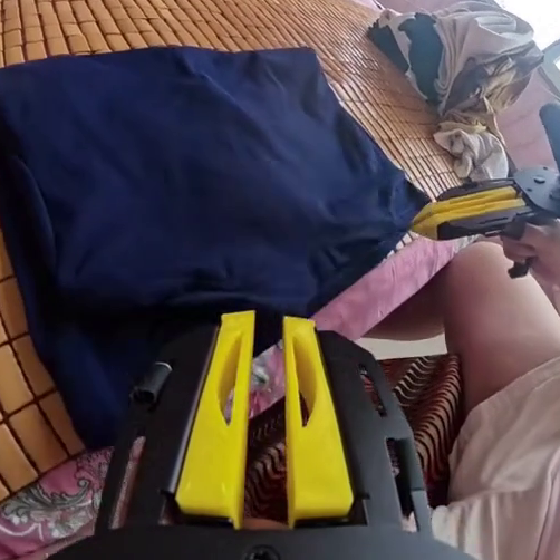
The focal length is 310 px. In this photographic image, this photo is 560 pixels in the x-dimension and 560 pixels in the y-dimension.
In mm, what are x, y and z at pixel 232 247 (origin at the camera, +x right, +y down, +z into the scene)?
(-35, -25, 233)

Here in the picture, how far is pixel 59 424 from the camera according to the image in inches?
5.37

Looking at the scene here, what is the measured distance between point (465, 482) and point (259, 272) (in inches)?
11.20

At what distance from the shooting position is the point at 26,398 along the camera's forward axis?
0.130 meters

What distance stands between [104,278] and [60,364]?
0.183 feet

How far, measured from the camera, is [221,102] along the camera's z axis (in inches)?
11.22

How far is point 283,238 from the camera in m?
0.260

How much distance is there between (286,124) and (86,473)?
0.359m

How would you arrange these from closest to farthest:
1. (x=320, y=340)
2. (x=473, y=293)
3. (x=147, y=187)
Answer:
(x=320, y=340) → (x=147, y=187) → (x=473, y=293)

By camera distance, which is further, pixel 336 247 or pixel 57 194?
pixel 336 247

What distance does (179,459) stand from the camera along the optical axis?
6.3 centimetres

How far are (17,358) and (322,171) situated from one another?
0.311m

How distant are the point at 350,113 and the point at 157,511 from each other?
48.4 centimetres

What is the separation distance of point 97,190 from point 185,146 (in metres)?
0.088

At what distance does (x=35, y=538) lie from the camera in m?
0.115

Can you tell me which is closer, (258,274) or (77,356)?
(77,356)

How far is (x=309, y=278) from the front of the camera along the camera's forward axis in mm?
254

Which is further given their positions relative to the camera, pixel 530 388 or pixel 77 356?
pixel 530 388

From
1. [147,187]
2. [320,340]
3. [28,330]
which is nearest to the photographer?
[320,340]

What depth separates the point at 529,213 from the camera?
21.7 centimetres

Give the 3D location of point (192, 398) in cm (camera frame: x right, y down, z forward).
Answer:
(-2.4, 3.2, 7.9)

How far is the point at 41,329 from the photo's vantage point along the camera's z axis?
0.471 ft

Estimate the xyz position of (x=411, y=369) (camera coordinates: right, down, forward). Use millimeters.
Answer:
(178, 117, 389)
